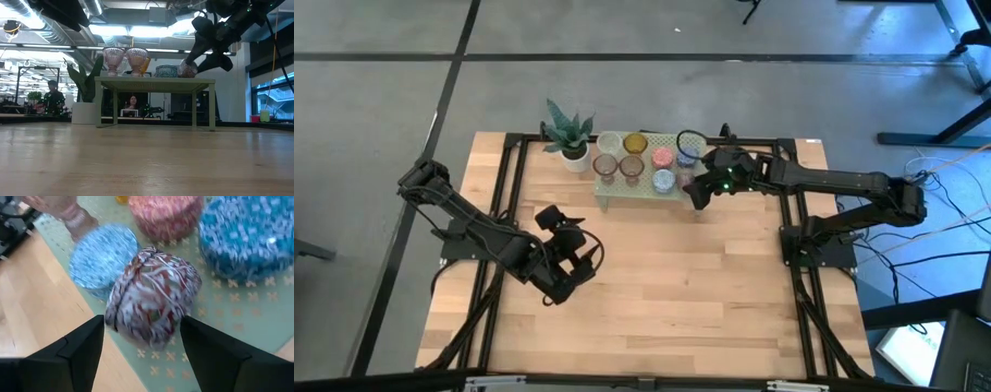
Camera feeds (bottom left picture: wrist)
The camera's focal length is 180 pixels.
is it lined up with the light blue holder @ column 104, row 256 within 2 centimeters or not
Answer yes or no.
No

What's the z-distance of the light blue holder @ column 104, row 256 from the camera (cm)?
13.8

